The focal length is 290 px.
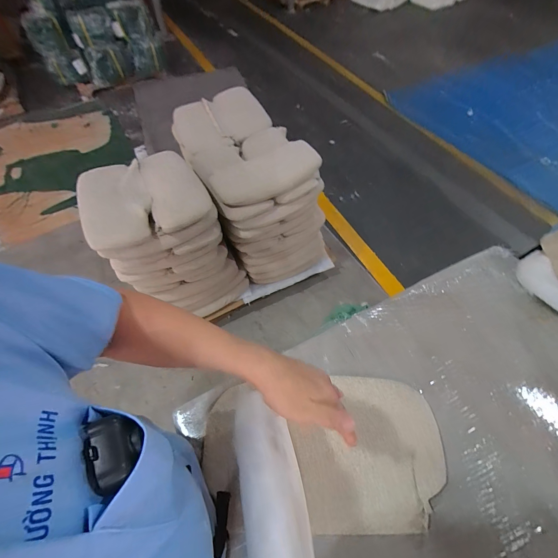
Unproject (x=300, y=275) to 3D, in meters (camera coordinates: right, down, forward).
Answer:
(0.117, -0.022, 1.588)

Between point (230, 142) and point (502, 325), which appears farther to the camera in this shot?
point (230, 142)

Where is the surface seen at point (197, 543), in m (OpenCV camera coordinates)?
(-0.083, 0.265, 0.274)

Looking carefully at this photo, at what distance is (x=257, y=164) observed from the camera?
1.22 meters

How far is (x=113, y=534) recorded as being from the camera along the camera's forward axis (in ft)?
0.59

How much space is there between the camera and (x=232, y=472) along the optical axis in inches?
20.85

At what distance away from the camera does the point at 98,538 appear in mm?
170

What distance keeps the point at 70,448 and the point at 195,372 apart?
4.072 ft

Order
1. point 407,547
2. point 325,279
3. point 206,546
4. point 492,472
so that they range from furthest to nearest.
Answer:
point 325,279 → point 492,472 → point 407,547 → point 206,546

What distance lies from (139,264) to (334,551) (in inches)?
39.90

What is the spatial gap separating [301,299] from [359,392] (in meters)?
1.00

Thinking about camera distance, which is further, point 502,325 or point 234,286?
point 234,286

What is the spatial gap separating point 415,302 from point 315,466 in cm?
45.6

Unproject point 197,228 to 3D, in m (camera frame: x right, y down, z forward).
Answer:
(-0.302, -0.184, 1.060)

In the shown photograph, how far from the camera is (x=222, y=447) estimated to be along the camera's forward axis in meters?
0.55

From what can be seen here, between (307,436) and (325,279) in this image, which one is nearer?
(307,436)

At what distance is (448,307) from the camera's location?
0.72 meters

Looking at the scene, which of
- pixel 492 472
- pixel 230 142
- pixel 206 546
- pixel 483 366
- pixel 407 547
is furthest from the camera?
pixel 230 142

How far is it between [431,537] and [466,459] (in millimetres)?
153

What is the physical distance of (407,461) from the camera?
533mm

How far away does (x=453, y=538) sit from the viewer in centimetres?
47.3

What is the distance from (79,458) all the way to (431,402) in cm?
63.4

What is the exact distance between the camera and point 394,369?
651 mm
